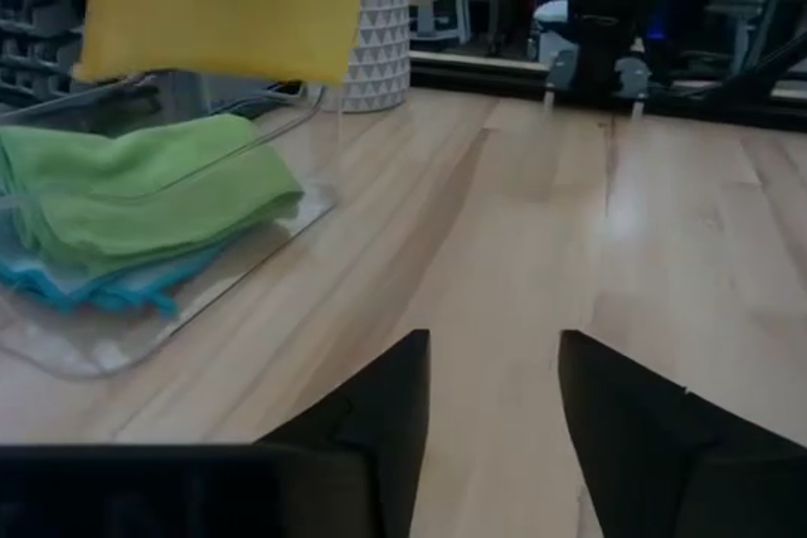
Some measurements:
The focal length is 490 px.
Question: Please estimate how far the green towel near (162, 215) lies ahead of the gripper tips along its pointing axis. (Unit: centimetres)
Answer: 20.1 centimetres from the fingertips.

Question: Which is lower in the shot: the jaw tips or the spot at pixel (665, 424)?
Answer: The spot at pixel (665, 424) is lower in the shot.

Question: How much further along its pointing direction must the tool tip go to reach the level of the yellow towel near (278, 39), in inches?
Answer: 8.2 inches forward.

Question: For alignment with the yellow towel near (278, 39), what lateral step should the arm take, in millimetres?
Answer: 115 millimetres left, approximately.

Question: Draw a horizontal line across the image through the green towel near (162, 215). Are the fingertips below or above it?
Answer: In the image, the fingertips are below the green towel near (162, 215).

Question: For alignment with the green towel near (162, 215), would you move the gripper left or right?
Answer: For the green towel near (162, 215), it's left.

